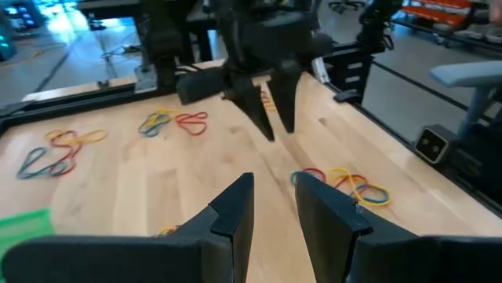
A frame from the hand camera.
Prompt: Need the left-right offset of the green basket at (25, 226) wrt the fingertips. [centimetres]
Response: Around 27.8 centimetres left.

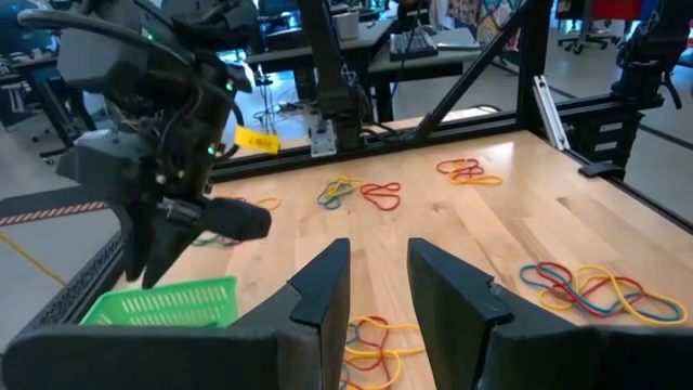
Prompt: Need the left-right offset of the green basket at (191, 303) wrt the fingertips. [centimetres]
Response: Around 18.3 centimetres left.

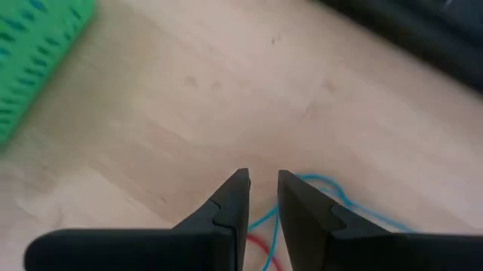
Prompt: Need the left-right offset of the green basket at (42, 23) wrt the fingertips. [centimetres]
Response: Around 11.7 centimetres left.

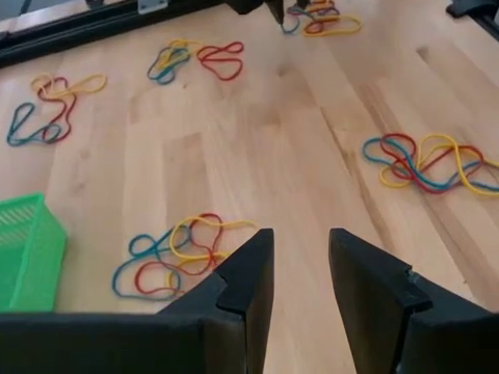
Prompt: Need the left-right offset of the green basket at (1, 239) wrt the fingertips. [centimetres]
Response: Around 28.7 centimetres left.

